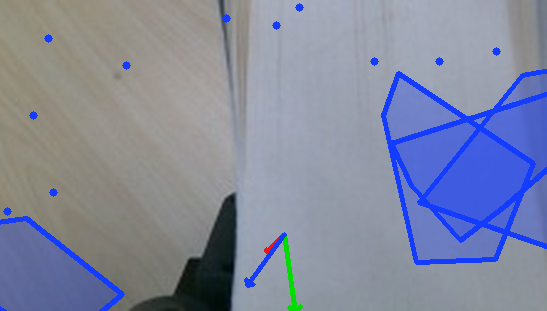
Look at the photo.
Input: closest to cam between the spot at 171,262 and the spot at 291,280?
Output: the spot at 291,280
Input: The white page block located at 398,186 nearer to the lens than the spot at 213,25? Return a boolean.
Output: true
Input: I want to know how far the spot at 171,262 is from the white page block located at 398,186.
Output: about 9.9 inches
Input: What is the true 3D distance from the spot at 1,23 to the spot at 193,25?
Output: about 5.5 inches
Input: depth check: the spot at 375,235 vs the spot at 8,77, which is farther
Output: the spot at 8,77
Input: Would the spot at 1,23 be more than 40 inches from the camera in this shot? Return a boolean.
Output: false
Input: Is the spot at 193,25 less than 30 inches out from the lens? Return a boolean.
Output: true
